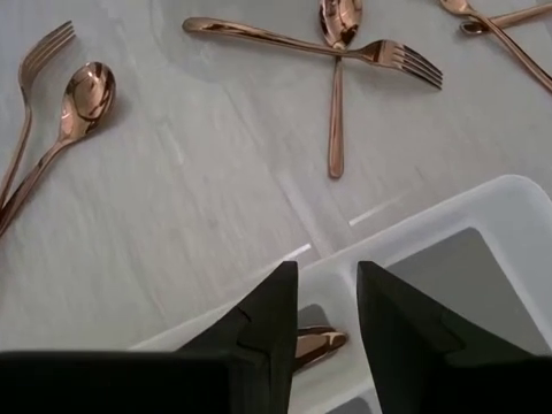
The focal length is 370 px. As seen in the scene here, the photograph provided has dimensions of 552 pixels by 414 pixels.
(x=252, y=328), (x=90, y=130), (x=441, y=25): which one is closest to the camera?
(x=252, y=328)

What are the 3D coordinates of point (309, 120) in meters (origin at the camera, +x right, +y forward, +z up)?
(0.025, 0.266, 0.062)

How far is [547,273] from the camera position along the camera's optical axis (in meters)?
0.204

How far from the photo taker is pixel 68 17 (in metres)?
0.288

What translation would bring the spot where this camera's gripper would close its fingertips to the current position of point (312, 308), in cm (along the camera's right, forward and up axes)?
(0.7, 11.6, -4.3)

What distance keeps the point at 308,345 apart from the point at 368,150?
0.138m

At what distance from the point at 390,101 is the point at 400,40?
0.059m

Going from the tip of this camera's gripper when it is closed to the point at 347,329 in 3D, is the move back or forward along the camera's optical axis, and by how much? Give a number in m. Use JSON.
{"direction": "forward", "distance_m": 0.112}

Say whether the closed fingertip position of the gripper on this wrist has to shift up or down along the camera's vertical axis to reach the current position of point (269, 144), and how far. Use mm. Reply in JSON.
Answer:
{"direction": "up", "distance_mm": 63}

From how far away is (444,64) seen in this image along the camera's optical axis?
284 millimetres

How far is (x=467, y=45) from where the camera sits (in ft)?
0.954

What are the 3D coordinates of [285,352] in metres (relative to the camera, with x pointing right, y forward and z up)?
(0.002, 0.073, -0.029)

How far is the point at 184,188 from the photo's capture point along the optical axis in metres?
0.247

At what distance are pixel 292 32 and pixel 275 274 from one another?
249 millimetres

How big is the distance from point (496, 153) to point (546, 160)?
0.039 m

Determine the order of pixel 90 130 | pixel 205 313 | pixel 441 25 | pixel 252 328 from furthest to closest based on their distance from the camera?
pixel 441 25
pixel 90 130
pixel 205 313
pixel 252 328

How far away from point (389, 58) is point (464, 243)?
140mm

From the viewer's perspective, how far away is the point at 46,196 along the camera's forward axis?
243mm

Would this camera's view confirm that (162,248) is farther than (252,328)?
Yes

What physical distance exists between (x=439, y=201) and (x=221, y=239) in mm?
150

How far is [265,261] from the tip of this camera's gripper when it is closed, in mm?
128

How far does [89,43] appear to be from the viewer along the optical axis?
0.922 feet

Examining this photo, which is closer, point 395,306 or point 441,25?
point 395,306

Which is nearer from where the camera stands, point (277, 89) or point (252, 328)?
point (252, 328)

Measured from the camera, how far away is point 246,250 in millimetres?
236

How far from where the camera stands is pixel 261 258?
234 mm

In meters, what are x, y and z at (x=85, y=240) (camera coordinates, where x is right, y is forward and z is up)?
(-0.118, 0.235, -0.021)
